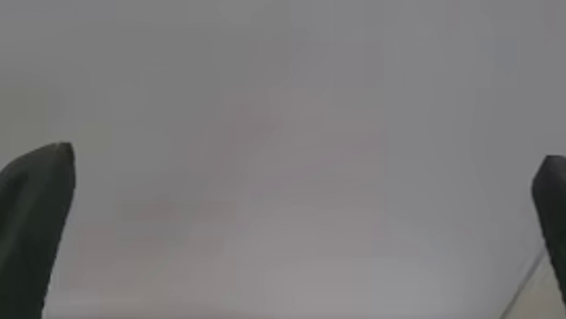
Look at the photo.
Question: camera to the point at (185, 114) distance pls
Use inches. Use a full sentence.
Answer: In camera coordinates, the point at (185, 114) has a depth of 11.8 inches.

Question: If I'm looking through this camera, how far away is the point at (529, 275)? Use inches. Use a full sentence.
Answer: The point at (529, 275) appears at a camera distance of 15.8 inches.

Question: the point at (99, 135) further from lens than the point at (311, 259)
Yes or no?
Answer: No.

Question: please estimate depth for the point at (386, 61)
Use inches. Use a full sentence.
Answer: The distance between the lens and the point at (386, 61) is 11.7 inches.

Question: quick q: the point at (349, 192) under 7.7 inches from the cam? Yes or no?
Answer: No.

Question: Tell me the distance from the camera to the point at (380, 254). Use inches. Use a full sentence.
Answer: Looking through the camera, the point at (380, 254) is about 14.8 inches away.

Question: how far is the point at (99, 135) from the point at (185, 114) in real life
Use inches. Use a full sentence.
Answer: The distance of the point at (185, 114) from the point at (99, 135) is about 1.6 inches.

